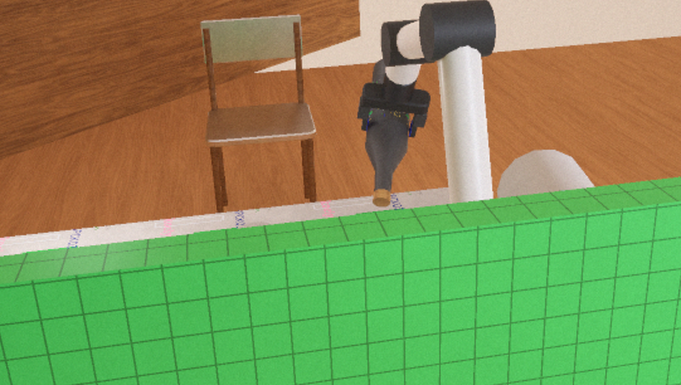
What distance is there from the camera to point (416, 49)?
1.075 metres

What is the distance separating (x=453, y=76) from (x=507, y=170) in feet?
0.732

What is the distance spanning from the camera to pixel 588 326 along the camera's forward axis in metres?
0.300

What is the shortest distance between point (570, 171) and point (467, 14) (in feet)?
0.987

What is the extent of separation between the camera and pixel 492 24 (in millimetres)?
912

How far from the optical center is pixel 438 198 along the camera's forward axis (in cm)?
166.5

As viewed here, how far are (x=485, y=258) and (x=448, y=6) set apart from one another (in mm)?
685

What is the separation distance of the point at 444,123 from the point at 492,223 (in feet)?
2.232

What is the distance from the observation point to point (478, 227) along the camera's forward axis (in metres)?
0.274

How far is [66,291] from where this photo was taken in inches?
10.11

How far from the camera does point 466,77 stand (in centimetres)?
92.1

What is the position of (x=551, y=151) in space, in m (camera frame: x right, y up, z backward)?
(0.198, 0.038, -0.728)

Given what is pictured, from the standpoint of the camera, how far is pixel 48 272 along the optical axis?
257 mm

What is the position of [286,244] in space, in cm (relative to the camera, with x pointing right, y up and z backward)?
(-1.8, -1.8, -26.8)

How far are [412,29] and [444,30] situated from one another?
175 mm

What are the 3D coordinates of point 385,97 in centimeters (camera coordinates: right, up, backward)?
(7.6, 15.9, -129.9)

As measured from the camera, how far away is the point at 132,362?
0.272m
